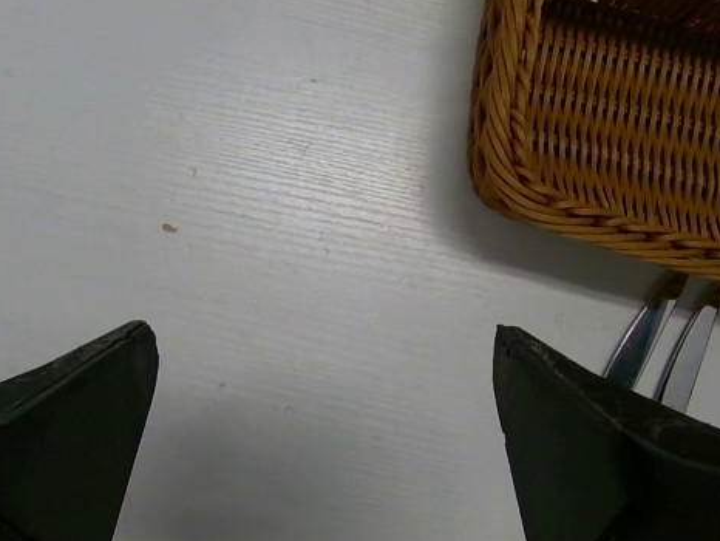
How far from the camera would you say the surface at (683, 503) is in m? Return JSON. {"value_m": 0.065}
How far off is the surface at (433, 354) from whoever took this picture in m? Return JSON. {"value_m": 0.304}
What's the depth to the surface at (478, 110) in m? Return JSON. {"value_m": 0.290}
Is the surface at (149, 393) at a shallower depth than the surface at (289, 299)? Return JSON. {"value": true}
Estimate the camera's range to the surface at (220, 540). (Unit: m) Return JSON. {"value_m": 0.289}
What distance is the surface at (665, 277) from the camera at in m? Return JSON. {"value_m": 0.320}
